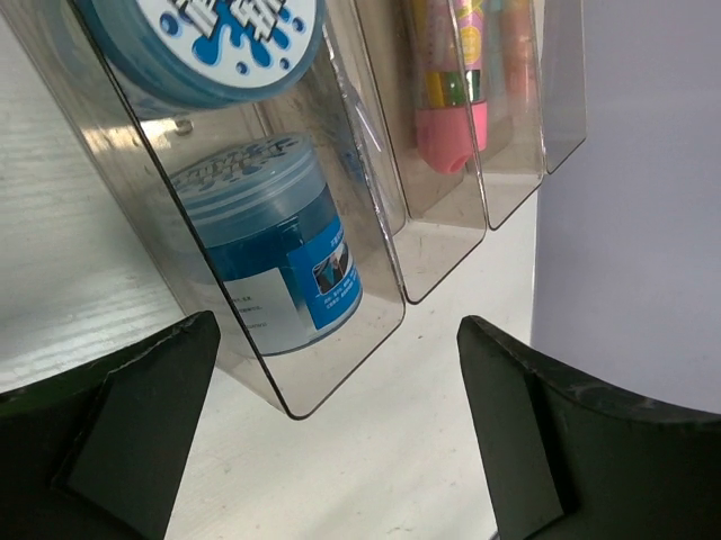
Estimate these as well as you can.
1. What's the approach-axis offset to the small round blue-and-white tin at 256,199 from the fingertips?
Close to 2.6 centimetres.
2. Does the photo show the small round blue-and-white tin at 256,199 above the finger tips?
Yes.
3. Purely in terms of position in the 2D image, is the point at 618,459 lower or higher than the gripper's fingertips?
In the 2D image, the point at 618,459 appears lower than the gripper's fingertips.
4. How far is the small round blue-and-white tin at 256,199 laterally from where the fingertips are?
For the small round blue-and-white tin at 256,199: 2.5 centimetres to the left.
